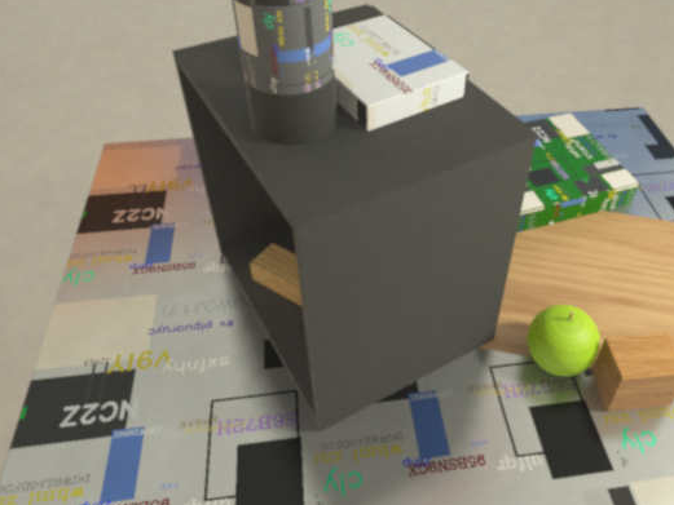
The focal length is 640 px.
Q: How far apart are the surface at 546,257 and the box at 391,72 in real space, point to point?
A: Around 32 cm, point to point.
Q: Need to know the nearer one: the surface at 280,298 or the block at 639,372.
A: The block at 639,372 is nearer the lens.
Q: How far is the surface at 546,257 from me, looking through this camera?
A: That's 67 cm.
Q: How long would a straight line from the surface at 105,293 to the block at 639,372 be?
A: The distance is about 50 cm.
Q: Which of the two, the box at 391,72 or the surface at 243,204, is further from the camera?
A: Looks like the surface at 243,204.
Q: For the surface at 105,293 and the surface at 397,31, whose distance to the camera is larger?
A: the surface at 105,293
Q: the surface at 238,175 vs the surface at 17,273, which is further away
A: That's the surface at 17,273.
